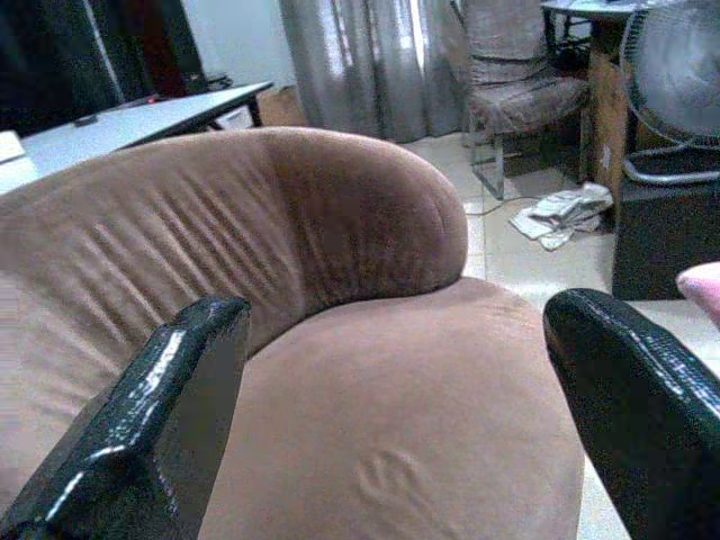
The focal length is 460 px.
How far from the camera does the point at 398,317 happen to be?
0.770m

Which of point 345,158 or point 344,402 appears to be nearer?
point 344,402

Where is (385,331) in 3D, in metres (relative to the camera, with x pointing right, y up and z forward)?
(0.035, -0.097, 0.737)

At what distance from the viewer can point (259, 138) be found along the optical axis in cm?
81.4

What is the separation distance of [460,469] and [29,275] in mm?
554

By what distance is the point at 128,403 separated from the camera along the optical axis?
0.206ft

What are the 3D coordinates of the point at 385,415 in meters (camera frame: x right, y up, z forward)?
(0.028, -0.181, 0.575)

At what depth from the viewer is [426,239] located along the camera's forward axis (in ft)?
2.618

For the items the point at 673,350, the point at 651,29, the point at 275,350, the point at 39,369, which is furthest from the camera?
the point at 651,29

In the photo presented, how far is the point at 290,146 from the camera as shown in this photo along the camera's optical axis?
0.808m

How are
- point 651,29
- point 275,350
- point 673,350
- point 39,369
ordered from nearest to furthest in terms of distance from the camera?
point 673,350
point 39,369
point 275,350
point 651,29

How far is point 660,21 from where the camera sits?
100.2 cm

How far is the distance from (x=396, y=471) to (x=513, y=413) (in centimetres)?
16.4

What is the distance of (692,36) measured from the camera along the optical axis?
977 millimetres

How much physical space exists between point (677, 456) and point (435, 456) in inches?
19.37

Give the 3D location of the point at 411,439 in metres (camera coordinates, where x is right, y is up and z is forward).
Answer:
(0.056, -0.197, 0.539)

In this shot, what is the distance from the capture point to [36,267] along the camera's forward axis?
564mm

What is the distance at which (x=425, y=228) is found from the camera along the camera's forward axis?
792mm

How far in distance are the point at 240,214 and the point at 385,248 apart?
25.2 centimetres

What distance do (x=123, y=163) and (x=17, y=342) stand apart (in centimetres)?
32.3

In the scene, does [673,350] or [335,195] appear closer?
[673,350]

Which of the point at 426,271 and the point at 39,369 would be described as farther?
the point at 426,271

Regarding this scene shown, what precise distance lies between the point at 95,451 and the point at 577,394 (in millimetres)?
82
